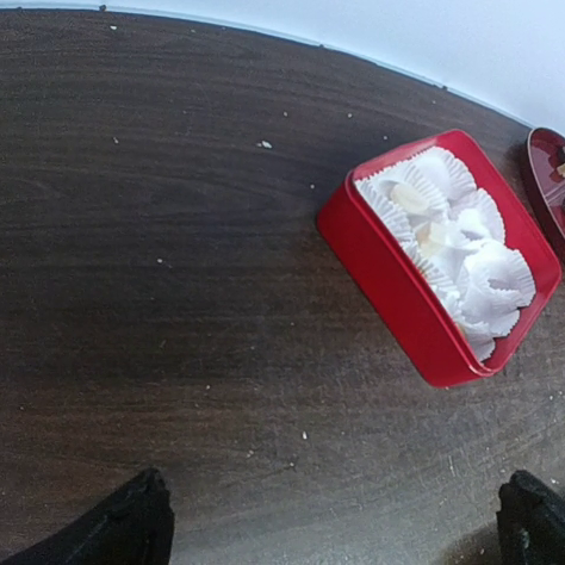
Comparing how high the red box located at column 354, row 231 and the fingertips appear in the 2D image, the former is higher.
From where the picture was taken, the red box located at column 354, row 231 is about 11 in away.
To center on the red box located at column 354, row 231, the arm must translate right.
